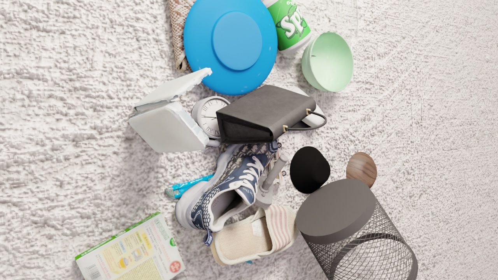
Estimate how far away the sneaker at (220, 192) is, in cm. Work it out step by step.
Edges: (274, 140), (190, 228)
True span parallel to the image plane ≈ 24.7 cm
Apparent span = √((274 − 190)² + (228 − 140)²) = 122 px
Focal length ≈ 360 px
Depth = focal length × true span / apparent span = 360 × 24.7 / 122 = 72.9 cm
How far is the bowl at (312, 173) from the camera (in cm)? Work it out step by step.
Edges: (309, 146), (309, 193)
True span parallel to the image plane ≈ 12.1 cm
Apparent span = 193 − 146 = 47 px
Depth = focal length × true span / apparent span = 360 × 12.1 / 47 = 92.7 cm
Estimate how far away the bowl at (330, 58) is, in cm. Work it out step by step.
Edges: (327, 31), (327, 91)
True span parallel to the image plane ≈ 15.2 cm
Apparent span = 91 − 31 = 60 px
Depth = focal length × true span / apparent span = 360 × 15.2 / 60 = 91.2 cm
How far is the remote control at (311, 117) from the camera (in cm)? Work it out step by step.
Edges: (297, 87), (313, 127)
True span parallel to the image plane ≈ 10.8 cm
Apparent span = √((313 − 297)² + (127 − 87)²) = 43 px
Depth = focal length × true span / apparent span = 360 × 10.8 / 43 = 90.4 cm
